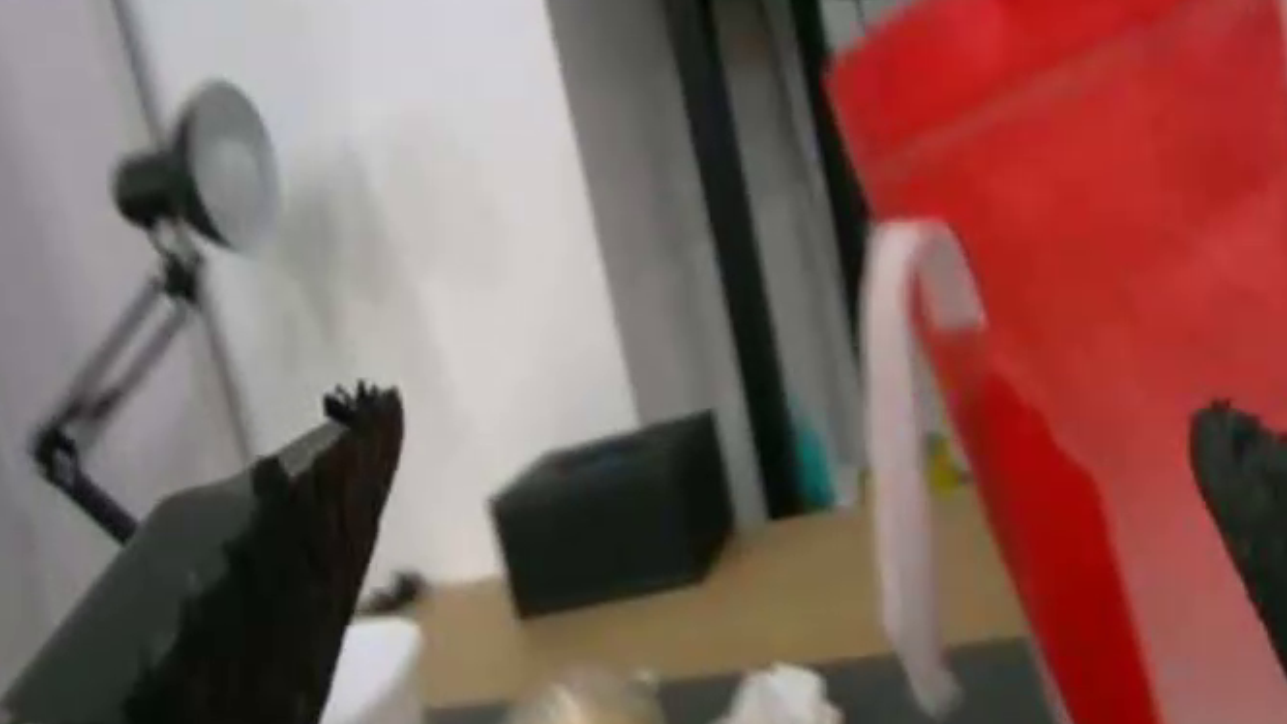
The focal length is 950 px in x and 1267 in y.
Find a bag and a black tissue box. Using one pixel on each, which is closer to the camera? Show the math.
Bag: pixel (1268, 130), depth ≈ 16.1 cm
Black tissue box: pixel (616, 517), depth ≈ 86.9 cm
Comparison: 16.1 < 86.9
Closer to the camera: bag
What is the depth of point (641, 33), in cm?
107.2
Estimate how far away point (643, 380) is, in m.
1.006
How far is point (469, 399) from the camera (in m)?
1.057
